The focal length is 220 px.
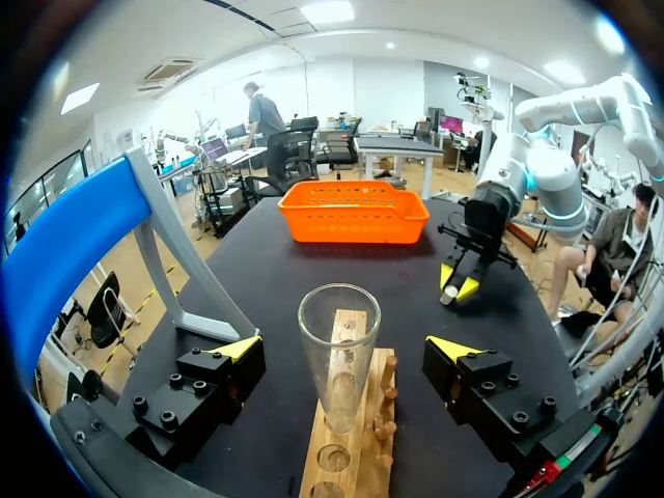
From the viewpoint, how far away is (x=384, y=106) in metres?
4.00

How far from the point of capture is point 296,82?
12.281ft

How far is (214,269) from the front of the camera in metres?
0.40

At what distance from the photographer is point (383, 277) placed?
0.36 metres

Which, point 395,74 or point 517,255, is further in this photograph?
point 395,74

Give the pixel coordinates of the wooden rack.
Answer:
(358, 462)

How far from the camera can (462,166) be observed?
13.064ft

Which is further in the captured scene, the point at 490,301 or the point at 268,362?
the point at 490,301

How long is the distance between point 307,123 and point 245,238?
2.19 m

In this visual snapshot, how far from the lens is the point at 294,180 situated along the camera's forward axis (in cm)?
160.1

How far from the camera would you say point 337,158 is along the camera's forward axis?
2.31m

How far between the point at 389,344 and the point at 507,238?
2333mm

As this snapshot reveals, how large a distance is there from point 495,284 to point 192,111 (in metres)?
6.38

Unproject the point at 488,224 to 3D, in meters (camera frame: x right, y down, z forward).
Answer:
(0.209, -0.051, 0.265)

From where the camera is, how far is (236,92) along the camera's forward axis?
12.810 feet

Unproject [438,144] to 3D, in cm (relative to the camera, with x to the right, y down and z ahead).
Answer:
(208.0, -250.6, 400.8)

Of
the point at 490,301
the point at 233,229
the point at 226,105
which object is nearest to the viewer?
the point at 490,301

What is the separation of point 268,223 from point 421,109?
5184mm
